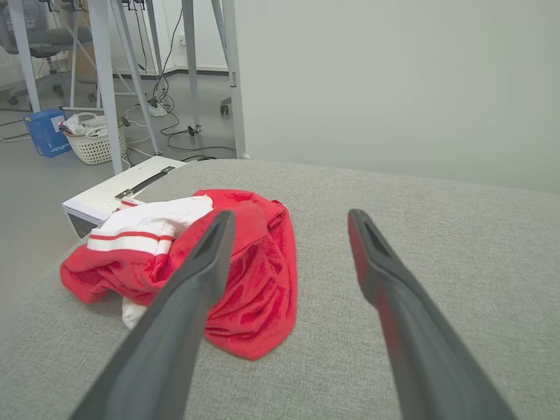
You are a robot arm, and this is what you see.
Prompt: How far apart are the surface at (163,65) and the surface at (41,160) in real space, point to point (metres)?
Response: 1.50

Prompt: How far apart are the surface at (444,238) and the surface at (296,100) in real space, point to point (metres)?
Response: 0.47

Prompt: How far apart are the surface at (510,251) and the surface at (213,72) in real space, point to point (metres)?
Response: 2.84

Prompt: What distance is the surface at (161,39) from the camera at (metres)?
Response: 2.33

Prompt: How far is the surface at (510,251) from where the picture was taken (metres)?
Response: 0.29

Prompt: Quick one: depth of the surface at (163,65) (metres)?
Response: 2.44

Prompt: Give the depth of the surface at (444,238) relative to the camera. Measure in metres.
Response: 0.31

Prompt: How much distance separates the camera from the surface at (296,100) (metres)?
Response: 0.65

